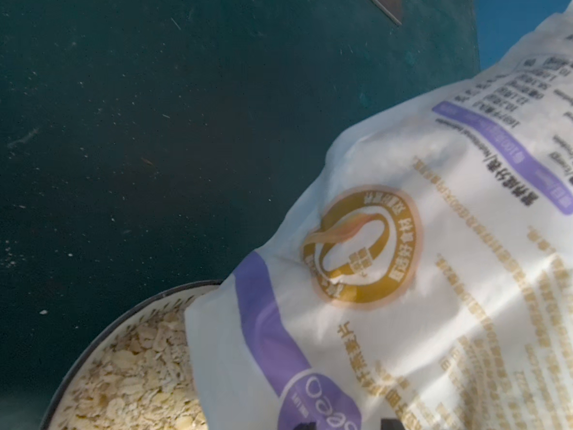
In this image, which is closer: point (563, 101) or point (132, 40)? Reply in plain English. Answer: That's point (563, 101).
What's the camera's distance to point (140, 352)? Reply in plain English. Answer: That's 13.9 centimeters.
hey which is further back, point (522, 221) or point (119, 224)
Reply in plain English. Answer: Point (119, 224) is farther.
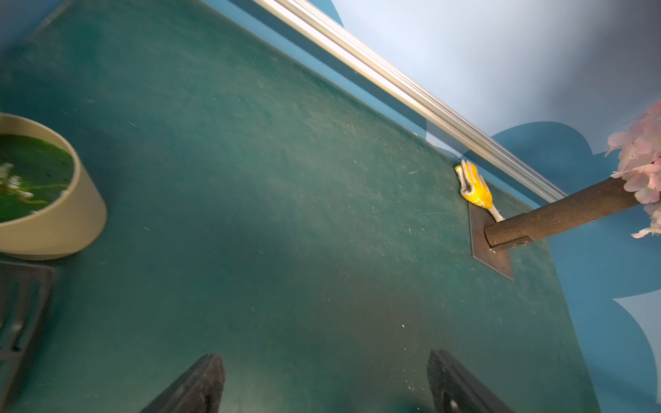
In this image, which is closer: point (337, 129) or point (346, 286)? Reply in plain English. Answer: That's point (346, 286).
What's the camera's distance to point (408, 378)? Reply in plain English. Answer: That's 32.3 centimeters.
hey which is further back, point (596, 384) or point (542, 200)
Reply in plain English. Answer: Point (542, 200) is farther.
